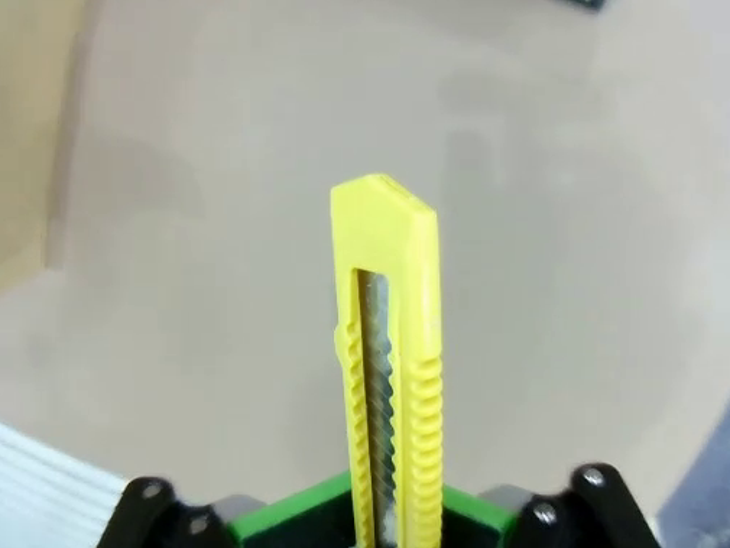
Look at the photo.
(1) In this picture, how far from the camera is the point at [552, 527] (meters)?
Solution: about 0.094 meters
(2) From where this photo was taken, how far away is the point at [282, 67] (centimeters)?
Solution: about 24.7 centimeters
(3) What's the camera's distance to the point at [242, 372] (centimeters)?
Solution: about 29.9 centimeters
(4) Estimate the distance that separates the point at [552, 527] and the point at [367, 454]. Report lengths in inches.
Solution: about 1.7 inches
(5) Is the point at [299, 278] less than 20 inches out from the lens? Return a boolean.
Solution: true
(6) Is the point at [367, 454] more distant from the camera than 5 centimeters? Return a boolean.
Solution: true
